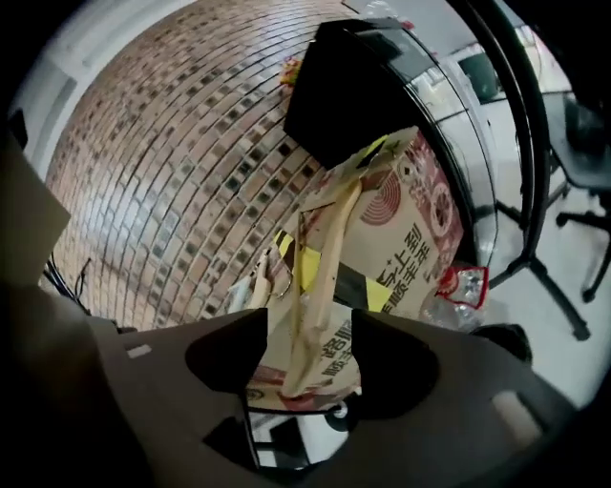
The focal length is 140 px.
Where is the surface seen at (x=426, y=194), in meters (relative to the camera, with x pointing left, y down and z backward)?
(-0.193, -0.075, -0.193)

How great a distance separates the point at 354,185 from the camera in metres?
0.210

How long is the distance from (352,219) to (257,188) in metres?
0.424

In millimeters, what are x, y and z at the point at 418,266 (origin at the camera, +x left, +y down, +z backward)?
(-194, 46, -217)

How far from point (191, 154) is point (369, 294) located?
0.663m

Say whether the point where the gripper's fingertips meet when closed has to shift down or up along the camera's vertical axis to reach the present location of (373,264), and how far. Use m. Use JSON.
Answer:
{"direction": "up", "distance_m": 0.021}

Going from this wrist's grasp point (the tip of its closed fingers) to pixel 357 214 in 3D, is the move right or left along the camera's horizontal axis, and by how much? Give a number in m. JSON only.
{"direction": "right", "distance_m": 0.066}

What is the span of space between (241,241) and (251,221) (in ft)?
0.273

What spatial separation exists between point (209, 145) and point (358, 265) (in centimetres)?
60.1

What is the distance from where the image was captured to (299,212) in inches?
17.43

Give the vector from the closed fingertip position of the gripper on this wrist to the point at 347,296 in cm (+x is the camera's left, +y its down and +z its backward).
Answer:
(-5.6, 2.0, -6.9)

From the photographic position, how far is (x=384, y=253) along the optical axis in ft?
0.599

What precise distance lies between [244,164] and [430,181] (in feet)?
1.744

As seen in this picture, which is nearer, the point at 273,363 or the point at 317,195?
the point at 273,363

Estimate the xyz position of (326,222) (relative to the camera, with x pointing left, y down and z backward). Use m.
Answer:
(-0.030, -0.029, -0.231)

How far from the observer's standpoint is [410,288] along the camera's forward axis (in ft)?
0.725

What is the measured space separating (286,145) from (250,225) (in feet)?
1.078

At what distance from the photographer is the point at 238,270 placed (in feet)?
1.682

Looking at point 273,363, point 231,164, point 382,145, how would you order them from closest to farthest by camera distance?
point 273,363 → point 382,145 → point 231,164

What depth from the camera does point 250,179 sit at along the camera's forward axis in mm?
470

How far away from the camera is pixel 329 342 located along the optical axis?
0.605 feet

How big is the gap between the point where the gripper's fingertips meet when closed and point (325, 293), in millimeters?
29

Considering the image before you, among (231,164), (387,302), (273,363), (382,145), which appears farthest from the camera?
(231,164)

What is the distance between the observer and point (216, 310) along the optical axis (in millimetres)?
510

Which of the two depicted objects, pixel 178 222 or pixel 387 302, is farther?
pixel 178 222

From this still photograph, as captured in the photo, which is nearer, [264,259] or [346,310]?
[346,310]

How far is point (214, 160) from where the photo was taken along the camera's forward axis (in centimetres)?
41.8
